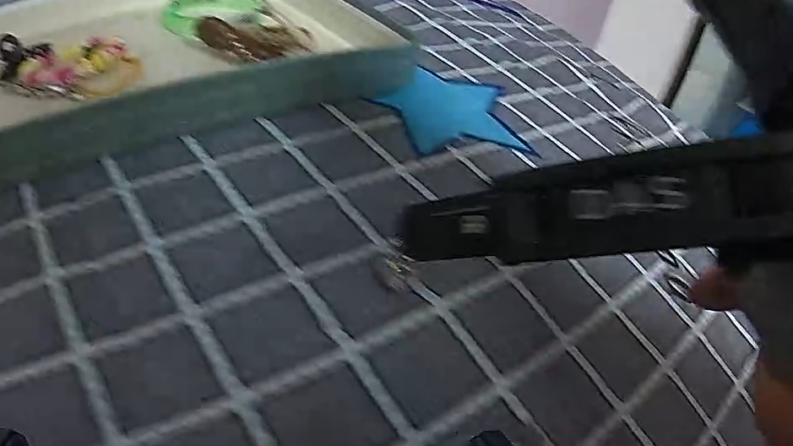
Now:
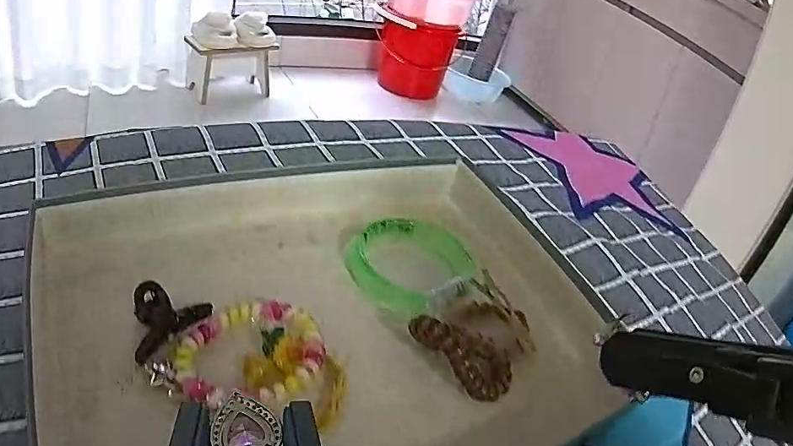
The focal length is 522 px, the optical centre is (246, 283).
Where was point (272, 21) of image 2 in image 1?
out of view
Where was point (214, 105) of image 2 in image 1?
hidden
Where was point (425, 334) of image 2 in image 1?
[206, 33]
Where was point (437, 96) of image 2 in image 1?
out of view
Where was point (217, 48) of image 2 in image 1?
out of view
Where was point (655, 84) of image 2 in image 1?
out of view
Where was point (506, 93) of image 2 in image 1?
out of view
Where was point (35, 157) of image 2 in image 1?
out of view
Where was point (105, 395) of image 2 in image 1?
out of view
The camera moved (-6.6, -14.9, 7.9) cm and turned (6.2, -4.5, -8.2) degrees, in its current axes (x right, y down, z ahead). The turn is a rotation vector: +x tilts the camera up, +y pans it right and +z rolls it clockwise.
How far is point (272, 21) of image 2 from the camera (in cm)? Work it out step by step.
In image 1: out of view, so can't triangulate
Depth ~ 179.5 cm
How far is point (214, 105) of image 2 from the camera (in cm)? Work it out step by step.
In image 1: hidden, so can't triangulate
Depth ~ 165.8 cm
